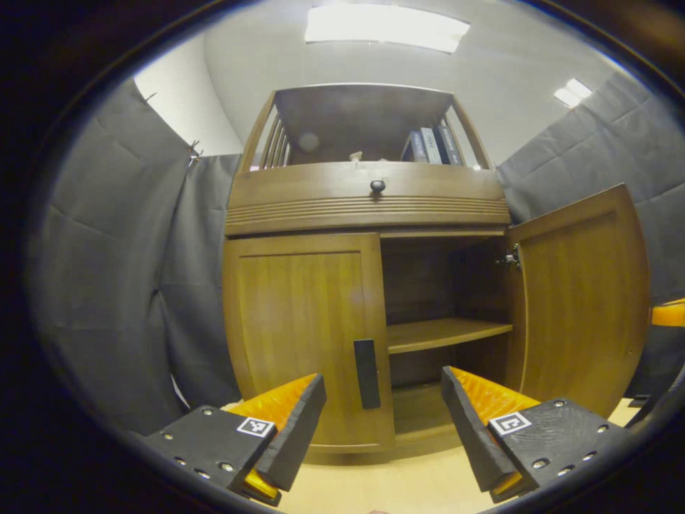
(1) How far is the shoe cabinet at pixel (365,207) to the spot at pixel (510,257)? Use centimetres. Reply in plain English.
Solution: It comes to 30.8 centimetres.
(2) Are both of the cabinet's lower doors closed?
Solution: No, the right door is open.
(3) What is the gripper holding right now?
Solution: The gripper isn't holding anything; its jaws are apart and empty.
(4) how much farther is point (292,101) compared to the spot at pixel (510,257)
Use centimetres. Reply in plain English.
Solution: Estimated 28.5 centimetres.
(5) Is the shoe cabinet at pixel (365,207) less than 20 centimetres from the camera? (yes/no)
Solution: no
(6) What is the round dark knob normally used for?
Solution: It is normally used for pulling the drawer open.
